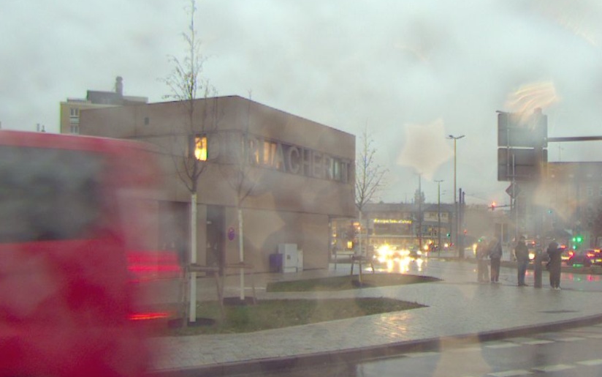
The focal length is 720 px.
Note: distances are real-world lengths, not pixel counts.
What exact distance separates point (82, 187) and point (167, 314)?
788 mm

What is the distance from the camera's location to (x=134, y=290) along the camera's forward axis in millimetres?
3879

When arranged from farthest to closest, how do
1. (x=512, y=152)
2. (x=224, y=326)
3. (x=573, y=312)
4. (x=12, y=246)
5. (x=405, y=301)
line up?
(x=512, y=152), (x=405, y=301), (x=573, y=312), (x=224, y=326), (x=12, y=246)

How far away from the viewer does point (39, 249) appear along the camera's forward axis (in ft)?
12.1

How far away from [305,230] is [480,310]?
23.8 metres

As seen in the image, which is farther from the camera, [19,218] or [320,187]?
[320,187]

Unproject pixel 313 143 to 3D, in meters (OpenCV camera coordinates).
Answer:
(0.71, -2.26, 38.43)

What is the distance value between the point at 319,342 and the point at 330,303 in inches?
296

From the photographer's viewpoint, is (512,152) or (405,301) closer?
(405,301)

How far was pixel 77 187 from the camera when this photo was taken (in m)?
3.76

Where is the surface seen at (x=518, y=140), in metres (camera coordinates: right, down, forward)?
(7.92, -1.68, 25.81)

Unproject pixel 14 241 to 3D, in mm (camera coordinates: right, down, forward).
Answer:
(-1391, 248, 3586)

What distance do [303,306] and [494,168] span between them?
12.0m

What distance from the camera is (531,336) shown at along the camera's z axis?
10542 millimetres

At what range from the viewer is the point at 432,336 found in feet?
33.7

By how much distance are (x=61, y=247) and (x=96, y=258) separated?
0.60ft

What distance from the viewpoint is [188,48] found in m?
13.8

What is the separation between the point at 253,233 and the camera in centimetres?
3310

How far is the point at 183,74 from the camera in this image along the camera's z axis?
13594 millimetres

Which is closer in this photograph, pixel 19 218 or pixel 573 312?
pixel 19 218

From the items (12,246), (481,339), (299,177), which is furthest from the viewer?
(299,177)

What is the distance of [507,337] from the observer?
34.4ft

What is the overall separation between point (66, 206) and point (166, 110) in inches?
1190
